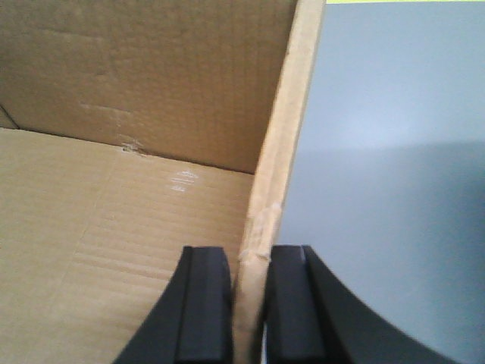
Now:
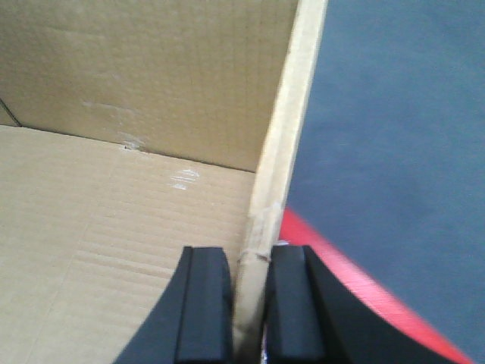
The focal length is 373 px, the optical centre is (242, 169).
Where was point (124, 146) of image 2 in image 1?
[122, 148]
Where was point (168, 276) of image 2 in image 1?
[167, 278]
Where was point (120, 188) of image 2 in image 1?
[119, 190]
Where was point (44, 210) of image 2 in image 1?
[44, 212]
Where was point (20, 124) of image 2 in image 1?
[17, 127]
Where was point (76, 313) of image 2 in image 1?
[76, 315]
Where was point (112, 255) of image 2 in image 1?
[112, 257]
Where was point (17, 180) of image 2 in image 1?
[17, 183]
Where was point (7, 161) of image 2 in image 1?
[6, 163]
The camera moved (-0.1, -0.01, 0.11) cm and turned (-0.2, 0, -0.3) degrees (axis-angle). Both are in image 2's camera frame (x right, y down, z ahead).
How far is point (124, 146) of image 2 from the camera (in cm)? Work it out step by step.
In image 1: (122, 148)
Lens distortion: small
With the camera's turn undone = (122, 148) rotated by (0.2, 0, 0.3) degrees = (122, 146)
Parallax in x = 122 - 124 = -2 px, too small to triangulate
Depth ≈ 36.5 cm
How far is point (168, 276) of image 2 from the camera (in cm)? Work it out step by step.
In image 1: (167, 278)
Lens distortion: small
With the camera's turn undone = (167, 278) rotated by (0.2, 0, 0.3) degrees = (167, 276)
Parallax in x = 167 - 168 = -1 px, too small to triangulate
Depth ≈ 28.5 cm
